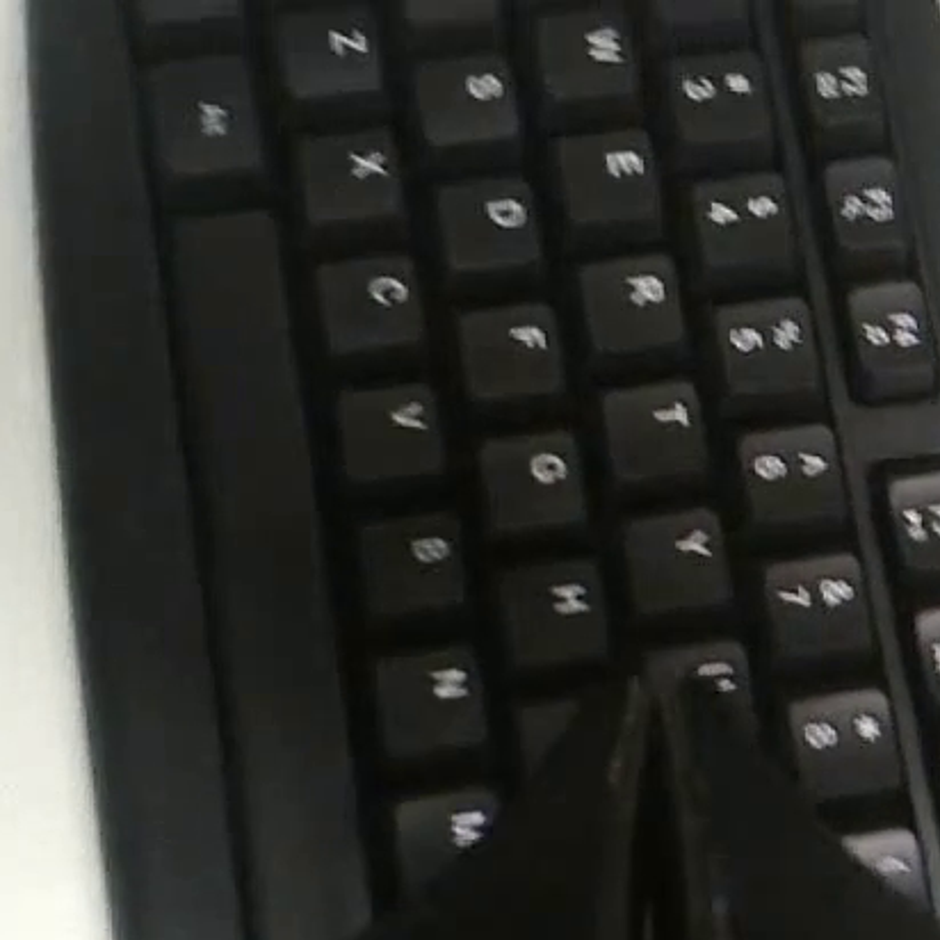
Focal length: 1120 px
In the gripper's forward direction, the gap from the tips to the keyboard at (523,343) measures 2.5 inches.
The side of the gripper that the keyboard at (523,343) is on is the left.
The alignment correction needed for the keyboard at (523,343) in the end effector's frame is 0.7 inches to the left and 1.5 inches up.
